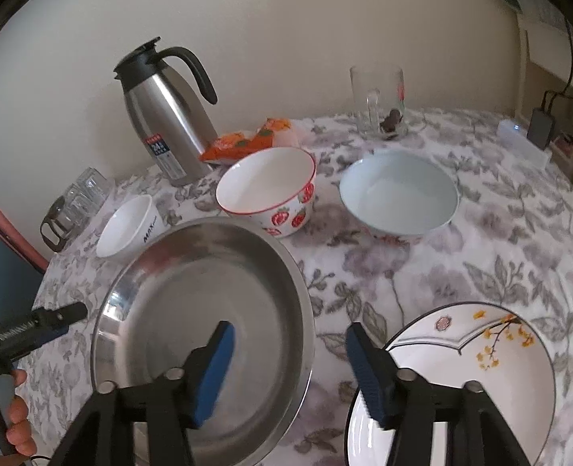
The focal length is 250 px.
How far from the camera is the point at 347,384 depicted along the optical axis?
6.34 inches

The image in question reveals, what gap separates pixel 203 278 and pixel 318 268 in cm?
11.2

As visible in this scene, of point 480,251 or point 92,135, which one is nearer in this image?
point 480,251

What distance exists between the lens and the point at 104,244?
0.989 ft

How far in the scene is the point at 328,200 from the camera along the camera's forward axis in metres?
0.29

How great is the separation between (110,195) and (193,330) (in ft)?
1.77

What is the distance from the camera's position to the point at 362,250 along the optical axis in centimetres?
23.6

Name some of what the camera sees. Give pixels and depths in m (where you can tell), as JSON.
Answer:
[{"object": "pale blue bowl", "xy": [399, 195], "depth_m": 0.239}, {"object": "large steel plate", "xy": [203, 320], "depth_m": 0.204}, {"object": "small white bowl", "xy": [129, 227], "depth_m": 0.350}, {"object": "strawberry bowl", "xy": [267, 191], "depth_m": 0.323}, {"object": "glass mug", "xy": [379, 99]}, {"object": "steel thermos jug", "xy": [167, 111], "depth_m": 0.326}]

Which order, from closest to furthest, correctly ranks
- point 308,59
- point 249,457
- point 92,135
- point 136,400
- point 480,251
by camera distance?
point 136,400 < point 249,457 < point 480,251 < point 308,59 < point 92,135

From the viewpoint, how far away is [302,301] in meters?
0.15

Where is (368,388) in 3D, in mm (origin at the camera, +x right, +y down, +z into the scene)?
(30, 55, 72)

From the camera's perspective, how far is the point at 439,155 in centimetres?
29.4

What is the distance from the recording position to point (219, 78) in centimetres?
42.6

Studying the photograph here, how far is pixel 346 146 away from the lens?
0.36 m

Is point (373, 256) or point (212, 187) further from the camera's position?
point (212, 187)

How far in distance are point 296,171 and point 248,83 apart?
29.3cm

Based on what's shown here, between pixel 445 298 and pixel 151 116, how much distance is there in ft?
1.50

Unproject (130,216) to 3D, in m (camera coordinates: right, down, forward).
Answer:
(-0.255, -0.034, 0.345)
